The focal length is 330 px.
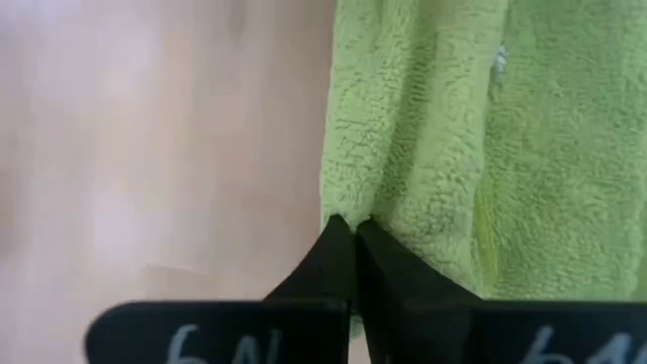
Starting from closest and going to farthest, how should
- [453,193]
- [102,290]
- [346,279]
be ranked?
[346,279]
[453,193]
[102,290]

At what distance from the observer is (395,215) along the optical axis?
0.107 metres

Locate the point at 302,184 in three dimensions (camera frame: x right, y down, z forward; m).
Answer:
(-0.009, 0.001, 0.143)

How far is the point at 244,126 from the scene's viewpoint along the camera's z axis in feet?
0.501

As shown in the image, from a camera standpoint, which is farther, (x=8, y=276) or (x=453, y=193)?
(x=8, y=276)

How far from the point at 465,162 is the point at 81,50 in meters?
0.215

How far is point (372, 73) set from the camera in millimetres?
109

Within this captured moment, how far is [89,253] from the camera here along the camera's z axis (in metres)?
0.182

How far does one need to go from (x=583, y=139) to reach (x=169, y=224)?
0.179 m

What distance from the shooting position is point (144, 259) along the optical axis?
0.558 feet

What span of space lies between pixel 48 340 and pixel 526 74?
0.279m

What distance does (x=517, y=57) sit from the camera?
114 mm

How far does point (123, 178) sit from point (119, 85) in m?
0.051

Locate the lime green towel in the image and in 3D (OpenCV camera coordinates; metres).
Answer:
(345, 210), at (0.007, 0.009, 0.105)

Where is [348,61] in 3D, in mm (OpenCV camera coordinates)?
(8, -42, 112)

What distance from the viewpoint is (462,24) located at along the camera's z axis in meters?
0.105

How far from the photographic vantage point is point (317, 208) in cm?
14.1

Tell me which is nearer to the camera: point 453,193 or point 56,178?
point 453,193
